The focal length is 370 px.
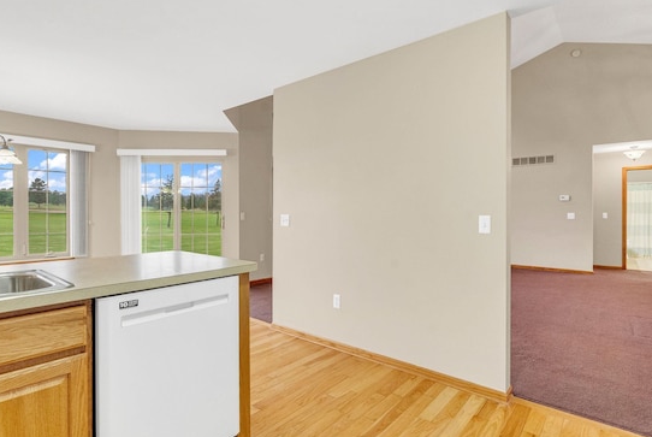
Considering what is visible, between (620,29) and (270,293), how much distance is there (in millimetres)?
6048

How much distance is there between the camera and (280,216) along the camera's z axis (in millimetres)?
3670

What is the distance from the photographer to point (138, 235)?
5.81 meters

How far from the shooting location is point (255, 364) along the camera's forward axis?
288cm

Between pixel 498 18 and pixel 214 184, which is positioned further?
pixel 214 184

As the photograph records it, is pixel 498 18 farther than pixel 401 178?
No

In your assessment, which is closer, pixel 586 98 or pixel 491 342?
pixel 491 342

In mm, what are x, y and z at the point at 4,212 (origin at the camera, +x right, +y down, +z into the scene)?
(-3996, -75, 4661)

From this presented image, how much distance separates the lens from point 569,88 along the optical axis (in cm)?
669

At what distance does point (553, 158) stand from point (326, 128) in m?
5.73

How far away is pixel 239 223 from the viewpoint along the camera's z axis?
18.7 ft

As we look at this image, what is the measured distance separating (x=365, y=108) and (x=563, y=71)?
5801 mm

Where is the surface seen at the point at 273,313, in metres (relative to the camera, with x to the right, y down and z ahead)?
(-0.52, 0.96, 3.73)

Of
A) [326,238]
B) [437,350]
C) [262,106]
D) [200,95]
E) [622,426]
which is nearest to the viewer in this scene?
[622,426]

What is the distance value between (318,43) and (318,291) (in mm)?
2054

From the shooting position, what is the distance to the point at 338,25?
2510 millimetres

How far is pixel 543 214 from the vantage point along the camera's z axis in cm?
706

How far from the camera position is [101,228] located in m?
5.50

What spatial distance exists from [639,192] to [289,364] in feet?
28.4

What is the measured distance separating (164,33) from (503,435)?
10.8ft

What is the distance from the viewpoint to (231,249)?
18.9 feet

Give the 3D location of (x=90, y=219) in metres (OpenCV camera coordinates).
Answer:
(-3.40, 0.02, 5.41)

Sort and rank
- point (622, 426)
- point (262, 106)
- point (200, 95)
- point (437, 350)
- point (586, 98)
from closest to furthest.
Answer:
point (622, 426) < point (437, 350) < point (200, 95) < point (262, 106) < point (586, 98)
